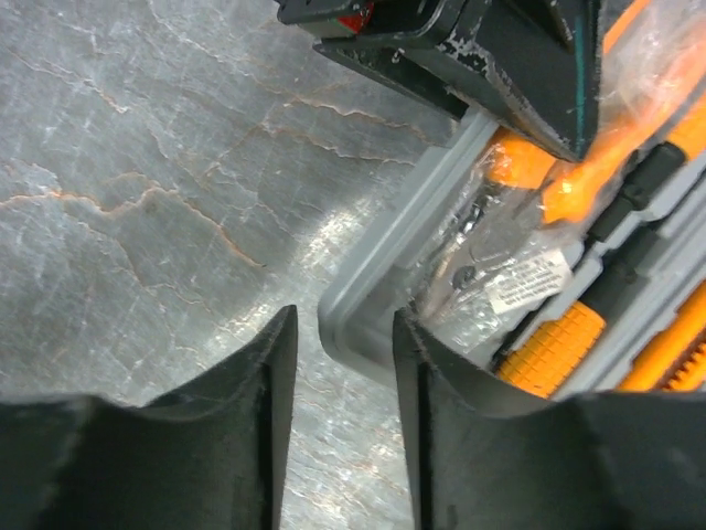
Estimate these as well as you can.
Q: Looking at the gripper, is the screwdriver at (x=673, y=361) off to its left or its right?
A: Should be right.
